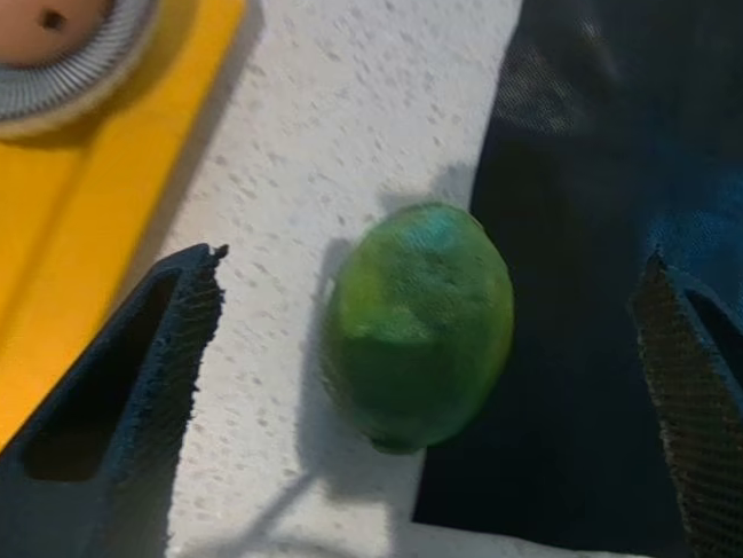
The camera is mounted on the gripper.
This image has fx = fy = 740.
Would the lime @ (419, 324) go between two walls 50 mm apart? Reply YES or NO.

NO

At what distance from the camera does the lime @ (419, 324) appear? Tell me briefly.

The estimated depth of the lime @ (419, 324) from the camera is 21.0 cm.

